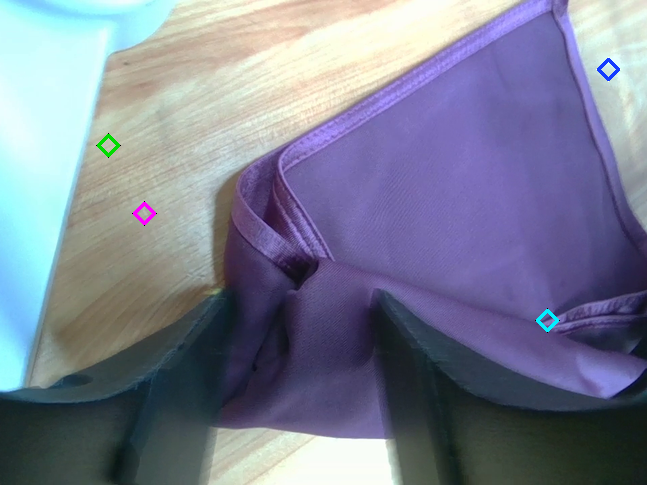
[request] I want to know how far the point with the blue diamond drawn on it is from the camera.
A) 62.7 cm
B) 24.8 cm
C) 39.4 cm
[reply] B
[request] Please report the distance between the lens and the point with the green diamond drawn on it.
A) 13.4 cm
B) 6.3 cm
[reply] A
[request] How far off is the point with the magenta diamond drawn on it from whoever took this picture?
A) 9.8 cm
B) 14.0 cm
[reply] B
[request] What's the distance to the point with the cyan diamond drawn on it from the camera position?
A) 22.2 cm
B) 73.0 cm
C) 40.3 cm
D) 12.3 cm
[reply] A
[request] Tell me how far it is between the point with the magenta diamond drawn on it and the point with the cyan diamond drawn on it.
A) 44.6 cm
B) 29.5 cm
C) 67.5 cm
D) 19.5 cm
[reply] D
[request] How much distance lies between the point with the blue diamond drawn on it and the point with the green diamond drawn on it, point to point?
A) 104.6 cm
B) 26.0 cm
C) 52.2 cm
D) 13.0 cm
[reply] B
